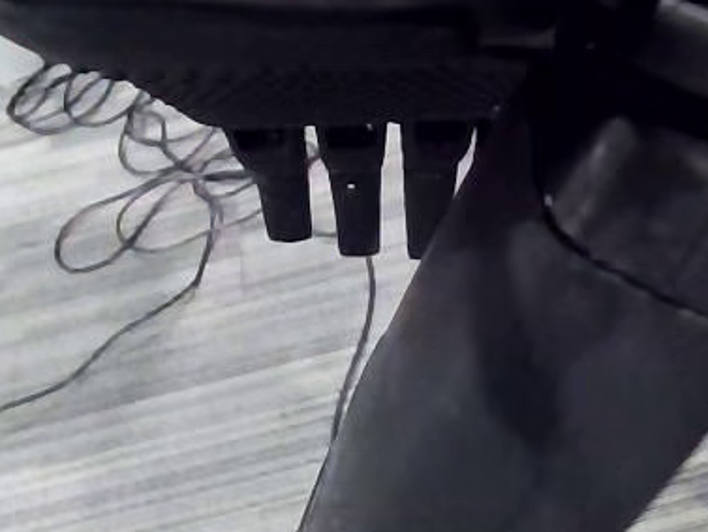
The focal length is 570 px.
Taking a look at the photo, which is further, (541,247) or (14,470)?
(14,470)

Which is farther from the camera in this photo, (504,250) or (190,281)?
(190,281)

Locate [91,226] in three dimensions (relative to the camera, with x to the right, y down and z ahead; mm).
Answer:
(-411, -62, 935)

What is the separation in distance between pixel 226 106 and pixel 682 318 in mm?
68

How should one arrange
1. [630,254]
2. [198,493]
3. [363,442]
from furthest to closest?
[198,493]
[363,442]
[630,254]

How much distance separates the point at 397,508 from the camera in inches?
3.83

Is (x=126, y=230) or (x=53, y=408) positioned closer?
(x=53, y=408)

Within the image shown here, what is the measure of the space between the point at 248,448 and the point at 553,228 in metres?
0.664

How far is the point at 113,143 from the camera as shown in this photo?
41.45 inches

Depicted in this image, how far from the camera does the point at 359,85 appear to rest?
0.074m

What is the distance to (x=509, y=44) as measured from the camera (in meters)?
0.059

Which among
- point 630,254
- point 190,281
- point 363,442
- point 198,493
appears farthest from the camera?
point 190,281

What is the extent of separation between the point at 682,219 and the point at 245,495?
2.166 ft

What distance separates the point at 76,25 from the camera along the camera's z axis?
0.191ft

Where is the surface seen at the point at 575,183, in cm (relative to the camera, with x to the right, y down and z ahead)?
(2.7, -1.0, 6.6)

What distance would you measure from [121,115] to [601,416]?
1164 millimetres

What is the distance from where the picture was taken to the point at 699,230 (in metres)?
0.060

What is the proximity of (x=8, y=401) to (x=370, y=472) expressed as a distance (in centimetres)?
80.9

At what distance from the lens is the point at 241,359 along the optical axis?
748 mm

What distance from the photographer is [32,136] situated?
109.7 cm

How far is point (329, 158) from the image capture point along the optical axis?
137 mm

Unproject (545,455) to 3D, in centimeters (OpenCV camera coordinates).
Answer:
(2.8, 2.8, 8.2)

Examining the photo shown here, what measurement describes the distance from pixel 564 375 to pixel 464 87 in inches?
1.61
